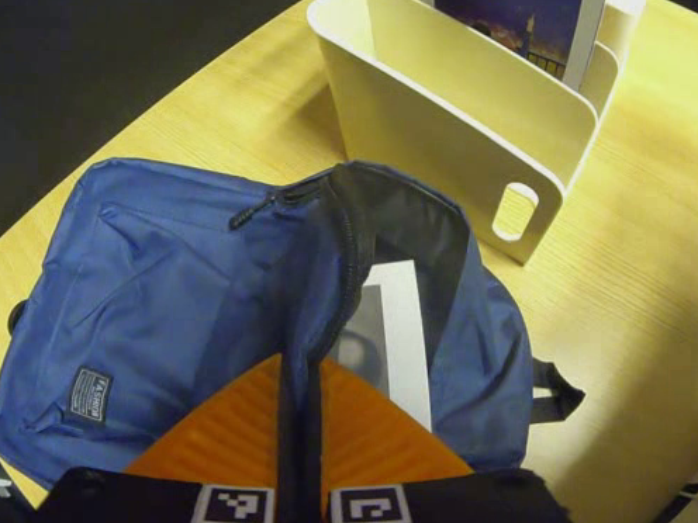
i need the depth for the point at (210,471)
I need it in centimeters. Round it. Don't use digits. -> Nine centimetres.
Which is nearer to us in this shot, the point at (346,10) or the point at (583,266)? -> The point at (346,10).
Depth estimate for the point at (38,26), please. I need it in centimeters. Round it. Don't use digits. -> Twenty-nine centimetres.
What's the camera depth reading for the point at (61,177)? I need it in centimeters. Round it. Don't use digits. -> Forty-seven centimetres.
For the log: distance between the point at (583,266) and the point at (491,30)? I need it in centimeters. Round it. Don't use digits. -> Twenty-five centimetres.
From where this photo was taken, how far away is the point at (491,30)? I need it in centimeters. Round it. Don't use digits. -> Thirty-three centimetres.
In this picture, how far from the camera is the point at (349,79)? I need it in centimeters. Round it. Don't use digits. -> Thirty-two centimetres.
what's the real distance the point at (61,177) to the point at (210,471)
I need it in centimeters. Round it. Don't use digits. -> Fifty-three centimetres.
